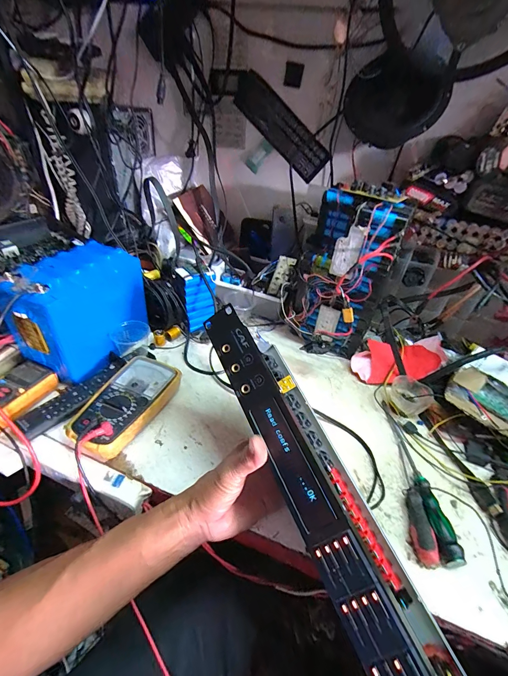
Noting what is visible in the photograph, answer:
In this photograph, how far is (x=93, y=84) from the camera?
1.857 feet

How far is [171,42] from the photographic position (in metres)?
0.60

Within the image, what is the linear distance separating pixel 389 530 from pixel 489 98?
0.69 meters

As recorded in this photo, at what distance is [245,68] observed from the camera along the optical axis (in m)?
0.59

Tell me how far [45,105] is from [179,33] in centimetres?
29.5

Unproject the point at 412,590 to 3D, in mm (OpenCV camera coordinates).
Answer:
(162, 259, 309)

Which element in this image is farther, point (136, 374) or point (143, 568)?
point (136, 374)

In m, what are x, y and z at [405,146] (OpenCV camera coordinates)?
(0.289, -0.366, 0.575)

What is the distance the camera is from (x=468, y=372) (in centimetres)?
50.1

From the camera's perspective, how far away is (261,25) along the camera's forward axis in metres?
0.55

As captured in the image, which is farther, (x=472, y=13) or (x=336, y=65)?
(x=336, y=65)

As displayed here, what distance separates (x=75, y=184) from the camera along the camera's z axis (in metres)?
0.64

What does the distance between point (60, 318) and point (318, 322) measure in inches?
17.23

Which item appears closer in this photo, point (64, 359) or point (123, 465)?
point (123, 465)

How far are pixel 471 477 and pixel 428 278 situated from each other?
1.232 feet

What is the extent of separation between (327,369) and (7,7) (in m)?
1.02

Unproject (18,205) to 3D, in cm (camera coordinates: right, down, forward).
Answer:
(-55.4, -31.3, 70.9)

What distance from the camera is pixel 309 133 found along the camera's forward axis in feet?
2.03

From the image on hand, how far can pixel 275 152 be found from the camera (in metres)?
0.66

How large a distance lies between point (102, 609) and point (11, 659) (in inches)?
2.92

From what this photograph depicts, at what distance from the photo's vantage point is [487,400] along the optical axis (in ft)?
1.61

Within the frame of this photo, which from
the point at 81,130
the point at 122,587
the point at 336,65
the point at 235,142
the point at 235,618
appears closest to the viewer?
the point at 122,587

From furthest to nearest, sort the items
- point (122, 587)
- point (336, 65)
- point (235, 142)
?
point (235, 142)
point (336, 65)
point (122, 587)
